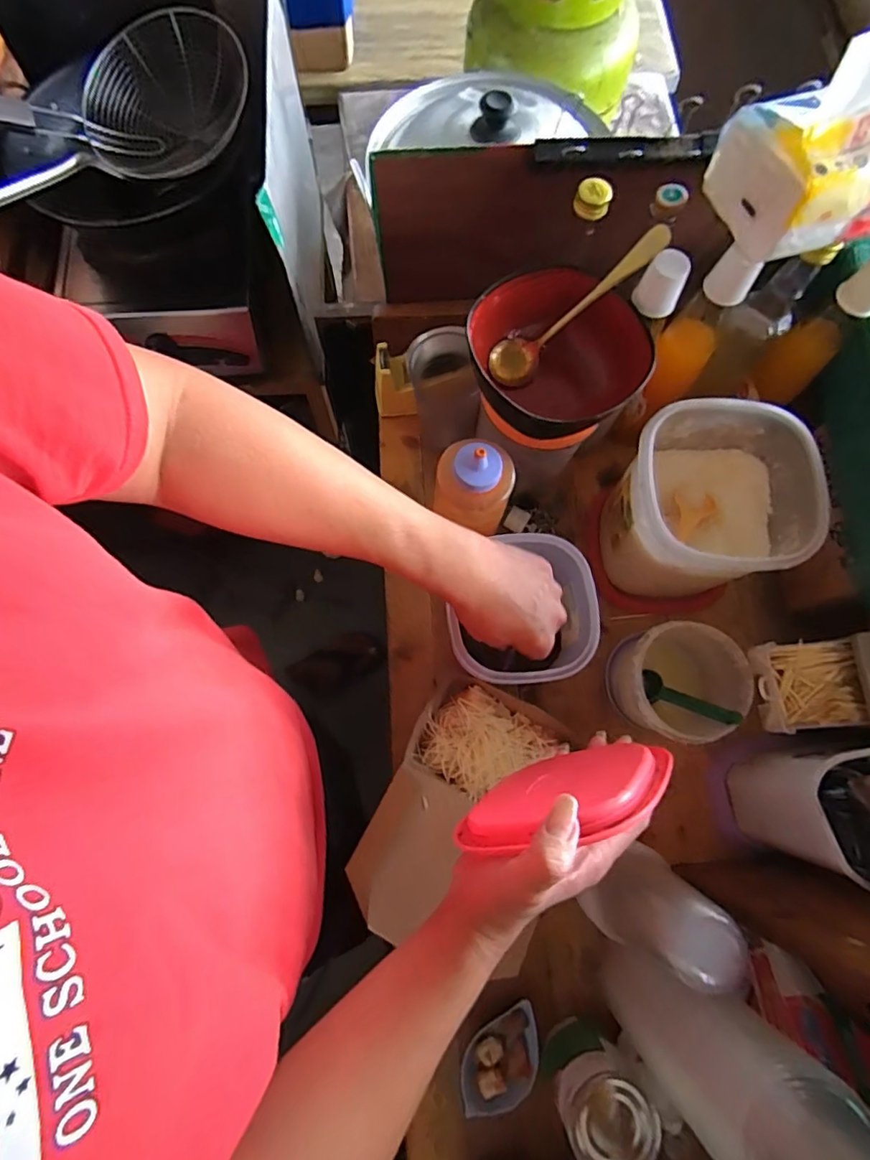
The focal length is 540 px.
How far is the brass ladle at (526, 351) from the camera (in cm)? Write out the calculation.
Opposite edges: (495, 382), (661, 223)
Actual size across the view ≈ 20.6 cm
Size in pixels = √((661 − 495)² + (382 − 223)²) = 230 px
Depth = focal length × actual size / size in pixels = 540 × 20.6 / 230 = 48.4 cm
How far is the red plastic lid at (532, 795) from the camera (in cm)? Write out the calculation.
Opposite edges: (457, 826), (670, 777)
Actual size across the view ≈ 14.2 cm
Size in pixels = √((670 − 457)² + (826 − 777)²) = 219 px
Depth = focal length × actual size / size in pixels = 540 × 14.2 / 219 = 35.0 cm
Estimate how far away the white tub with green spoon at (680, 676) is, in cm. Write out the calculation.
Opposite edges: (606, 683), (754, 683)
Actual size across the view ≈ 16.2 cm
Size in pixels = 754 − 606 = 148 px
Depth = focal length × actual size / size in pixels = 540 × 16.2 / 148 = 59.1 cm
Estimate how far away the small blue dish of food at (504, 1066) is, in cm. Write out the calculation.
Opposite edges: (507, 1009), (506, 1114)
Actual size across the view ≈ 10.0 cm
Size in pixels = √((507 − 506)² + (1114 − 1009)²) = 105 px
Depth = focal length × actual size / size in pixels = 540 × 10.0 / 105 = 51.4 cm
